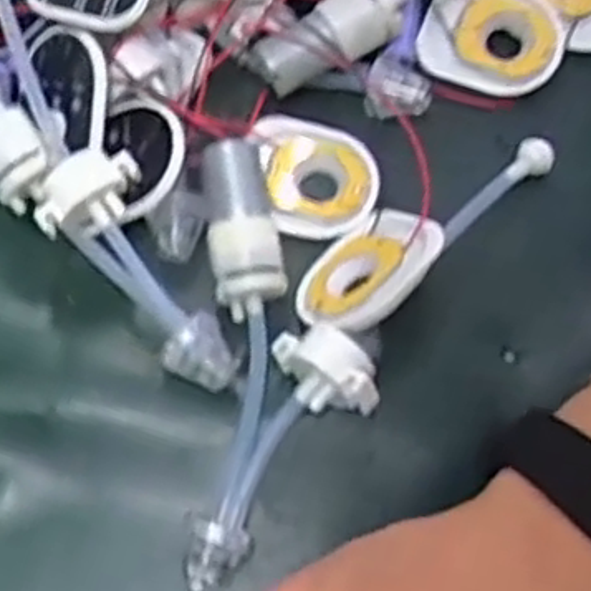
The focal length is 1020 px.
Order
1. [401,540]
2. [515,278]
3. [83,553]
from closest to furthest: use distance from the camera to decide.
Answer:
[401,540] < [83,553] < [515,278]

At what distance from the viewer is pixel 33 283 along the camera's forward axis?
399 mm

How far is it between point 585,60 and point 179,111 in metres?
0.176

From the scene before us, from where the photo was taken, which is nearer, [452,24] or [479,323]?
[479,323]

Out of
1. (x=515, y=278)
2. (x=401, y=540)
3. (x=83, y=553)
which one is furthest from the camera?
(x=515, y=278)

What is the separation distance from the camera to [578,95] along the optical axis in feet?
1.392

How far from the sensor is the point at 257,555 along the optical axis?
1.206 feet

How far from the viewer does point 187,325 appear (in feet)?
1.210

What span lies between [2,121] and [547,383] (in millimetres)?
226

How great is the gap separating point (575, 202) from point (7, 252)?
22.6 cm

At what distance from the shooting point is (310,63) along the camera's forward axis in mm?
406

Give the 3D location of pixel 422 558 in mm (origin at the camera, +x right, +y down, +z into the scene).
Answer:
(36, 73, 295)

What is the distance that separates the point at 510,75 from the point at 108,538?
0.800 feet

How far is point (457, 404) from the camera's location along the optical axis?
1.248 feet

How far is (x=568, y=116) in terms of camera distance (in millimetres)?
417

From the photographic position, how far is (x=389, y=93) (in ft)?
1.353

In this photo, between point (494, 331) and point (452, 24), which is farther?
point (452, 24)

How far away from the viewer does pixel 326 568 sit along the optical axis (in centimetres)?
30.1

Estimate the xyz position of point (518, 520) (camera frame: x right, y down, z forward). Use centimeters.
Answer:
(6.4, 6.5, 30.4)

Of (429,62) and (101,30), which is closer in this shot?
(101,30)

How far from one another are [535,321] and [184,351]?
13.3 centimetres

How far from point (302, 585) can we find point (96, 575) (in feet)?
0.304

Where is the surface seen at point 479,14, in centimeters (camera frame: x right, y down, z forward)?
(7.9, -12.1, 43.2)
